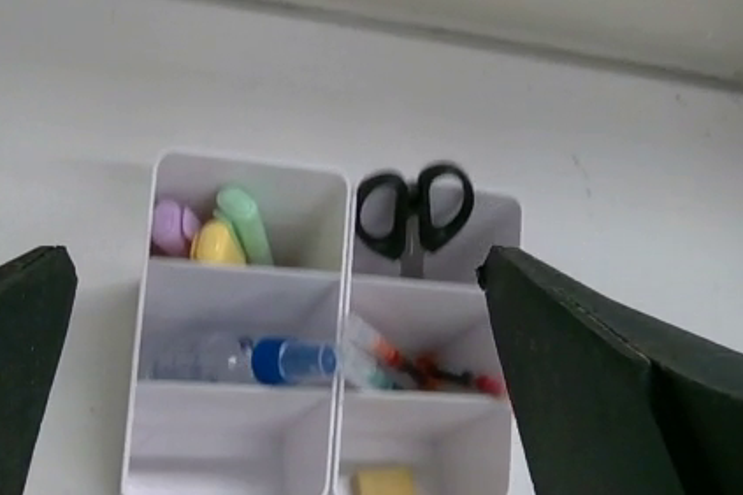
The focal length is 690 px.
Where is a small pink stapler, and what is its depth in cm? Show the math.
Location: (178, 227)
Opposite edges: (153, 221), (194, 237)
Apparent span = sqrt((194 - 153)^2 + (237 - 221)^2) = 44 px
Actual span ≈ 2.1 cm
Distance from the camera = focal length * actual span / apparent span = 690 * 2.1 / 44 = 32.9 cm
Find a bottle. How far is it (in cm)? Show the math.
Location: (220, 355)
Opposite edges: (241, 383), (243, 336)
Apparent span = sqrt((243 - 241)^2 + (383 - 336)^2) = 47 px
Actual span ≈ 2.4 cm
Distance from the camera = focal length * actual span / apparent span = 690 * 2.4 / 47 = 35.2 cm
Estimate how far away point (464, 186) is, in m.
0.349
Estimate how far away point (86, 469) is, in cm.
35.9
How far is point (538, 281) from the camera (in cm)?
11.9
